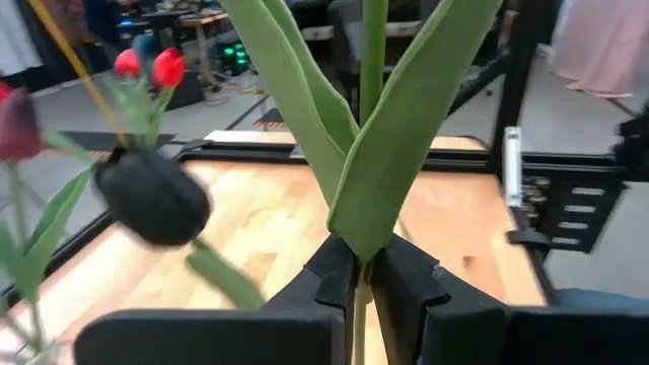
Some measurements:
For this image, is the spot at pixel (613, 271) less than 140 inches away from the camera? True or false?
true

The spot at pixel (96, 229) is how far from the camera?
23.4 inches

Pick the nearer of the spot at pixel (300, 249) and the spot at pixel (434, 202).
the spot at pixel (300, 249)

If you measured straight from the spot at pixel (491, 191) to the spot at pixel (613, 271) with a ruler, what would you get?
53.3 inches

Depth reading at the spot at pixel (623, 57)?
121.1 inches

